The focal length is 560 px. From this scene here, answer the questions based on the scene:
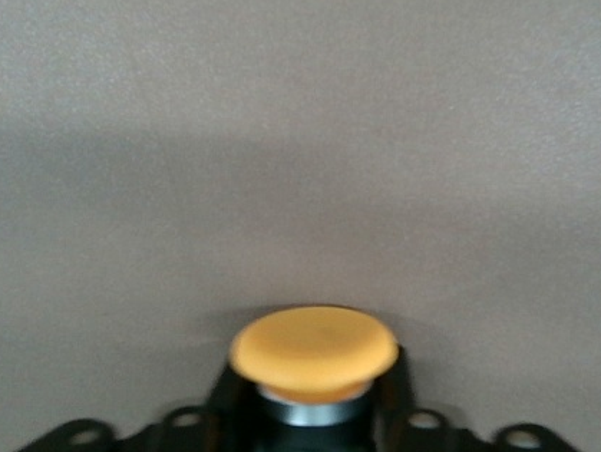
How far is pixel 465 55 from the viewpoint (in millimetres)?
140

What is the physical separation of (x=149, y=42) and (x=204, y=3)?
0.02m

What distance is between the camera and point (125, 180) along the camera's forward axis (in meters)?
0.15

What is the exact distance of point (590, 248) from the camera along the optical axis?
0.14 metres

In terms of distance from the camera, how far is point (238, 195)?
0.500 feet

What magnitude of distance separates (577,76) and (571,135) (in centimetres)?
1.5

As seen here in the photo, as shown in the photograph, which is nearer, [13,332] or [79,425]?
[79,425]

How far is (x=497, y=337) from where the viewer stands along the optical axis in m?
0.15

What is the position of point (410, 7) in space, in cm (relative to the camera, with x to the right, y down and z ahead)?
(2.9, -5.7, 13.9)

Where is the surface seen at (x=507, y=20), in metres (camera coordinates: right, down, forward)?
(0.054, -0.053, 0.137)

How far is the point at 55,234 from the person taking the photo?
0.16m

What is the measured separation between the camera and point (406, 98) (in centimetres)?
14.3

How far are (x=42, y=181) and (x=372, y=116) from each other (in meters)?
0.09

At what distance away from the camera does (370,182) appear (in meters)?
0.15

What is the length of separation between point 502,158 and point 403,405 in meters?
0.07

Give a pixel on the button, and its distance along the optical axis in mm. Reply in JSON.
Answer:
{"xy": [316, 350], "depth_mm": 133}

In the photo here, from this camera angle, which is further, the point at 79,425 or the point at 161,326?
the point at 161,326

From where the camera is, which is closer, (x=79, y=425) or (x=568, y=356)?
(x=79, y=425)
